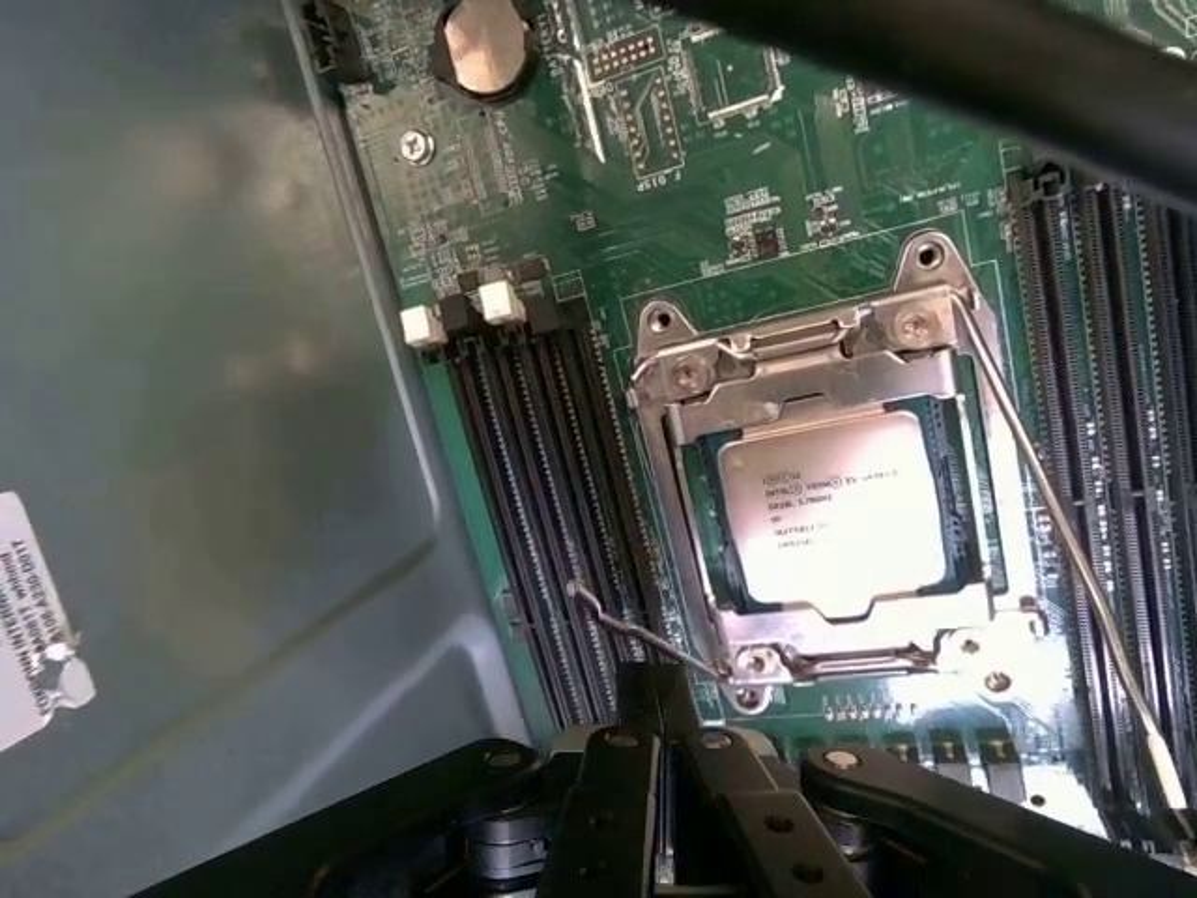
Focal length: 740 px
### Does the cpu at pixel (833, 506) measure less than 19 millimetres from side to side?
No.

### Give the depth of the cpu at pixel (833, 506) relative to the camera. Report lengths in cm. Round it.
16 centimetres.

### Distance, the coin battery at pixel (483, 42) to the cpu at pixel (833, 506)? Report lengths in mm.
124 millimetres.

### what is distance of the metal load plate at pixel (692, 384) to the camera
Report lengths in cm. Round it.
16 centimetres.

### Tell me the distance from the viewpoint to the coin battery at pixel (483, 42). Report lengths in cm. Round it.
16 centimetres.

